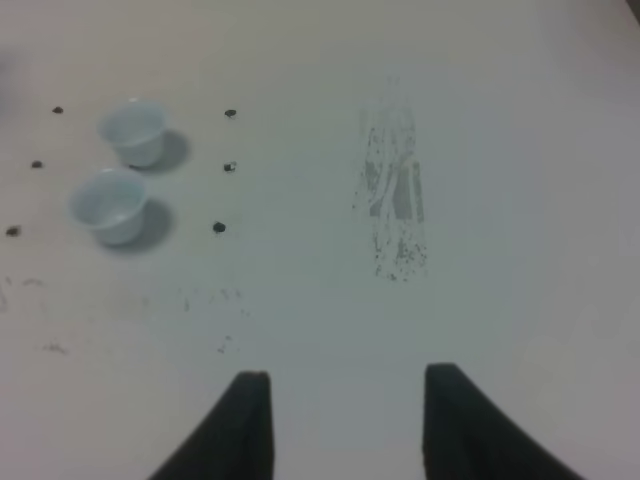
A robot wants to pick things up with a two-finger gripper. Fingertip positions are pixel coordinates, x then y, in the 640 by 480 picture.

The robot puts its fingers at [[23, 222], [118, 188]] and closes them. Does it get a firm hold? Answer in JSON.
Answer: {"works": false, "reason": "finger_hits_object"}

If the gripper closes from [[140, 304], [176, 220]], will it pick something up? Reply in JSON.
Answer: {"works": false, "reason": "slips"}

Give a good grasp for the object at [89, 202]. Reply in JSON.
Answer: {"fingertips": [[62, 241], [167, 202]]}

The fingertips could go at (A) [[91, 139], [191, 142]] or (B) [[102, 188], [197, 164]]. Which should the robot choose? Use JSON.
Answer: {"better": "A", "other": "slips"}

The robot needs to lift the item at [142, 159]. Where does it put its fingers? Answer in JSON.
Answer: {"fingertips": [[93, 158], [185, 133]]}

